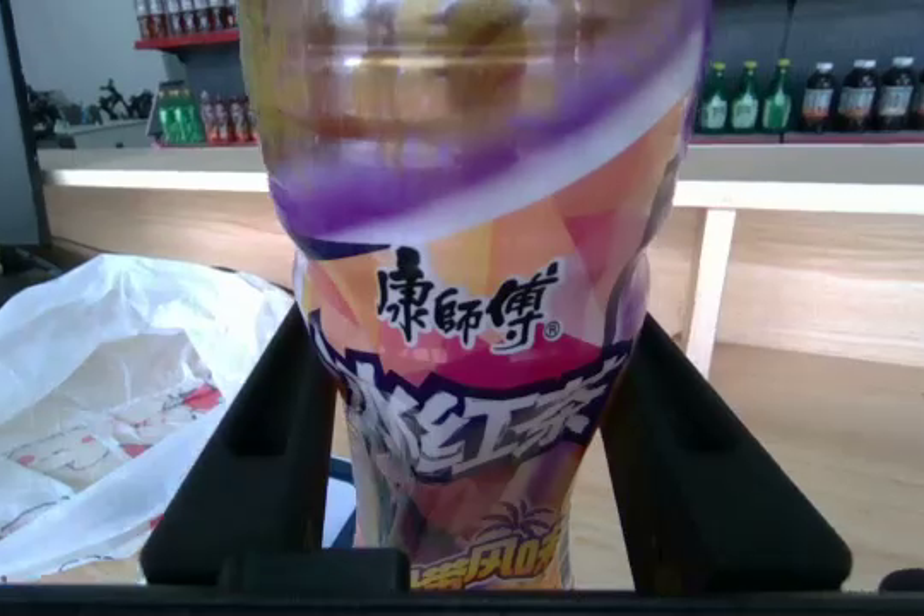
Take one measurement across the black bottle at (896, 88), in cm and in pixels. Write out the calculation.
True span ≈ 17.4 cm
Edges: (890, 129), (902, 56)
Apparent span = √((902 − 890)² + (129 − 56)²) = 74 px
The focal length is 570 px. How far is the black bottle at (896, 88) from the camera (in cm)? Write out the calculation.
Depth = focal length × true span ÷ apparent span = 570 × 17.4 ÷ 74 = 134.0 cm
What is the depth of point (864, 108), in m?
1.418
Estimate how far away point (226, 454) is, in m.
0.080
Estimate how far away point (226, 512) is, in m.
0.071
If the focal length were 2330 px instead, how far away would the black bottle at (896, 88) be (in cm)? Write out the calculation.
Depth = focal length × true span ÷ apparent span = 2330 × 17.4 ÷ 74 = 547.9 cm
